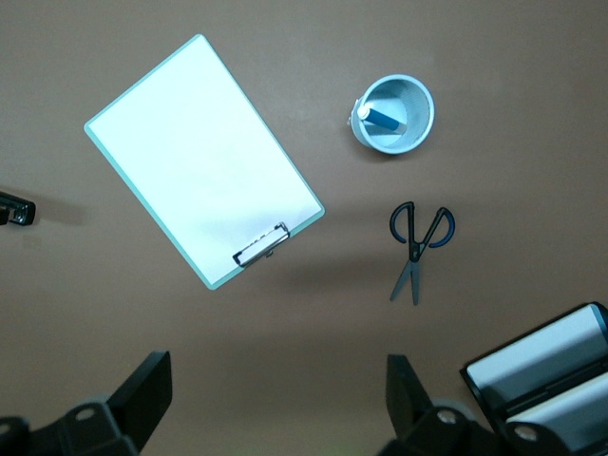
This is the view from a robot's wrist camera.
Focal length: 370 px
(1) Need the left-right offset of the blue marker at [384, 118] wrt the fingertips.
A: left: 11 cm
B: right: 11 cm
Solution: B
(2) how far forward must the claw go to be level with the blue marker at [384, 118]
A: 58 cm
B: 31 cm
C: 108 cm
Solution: B
(3) From the end effector's own viewpoint, up or down to point at the blue marker at [384, 118]?
A: down
B: up
Solution: B
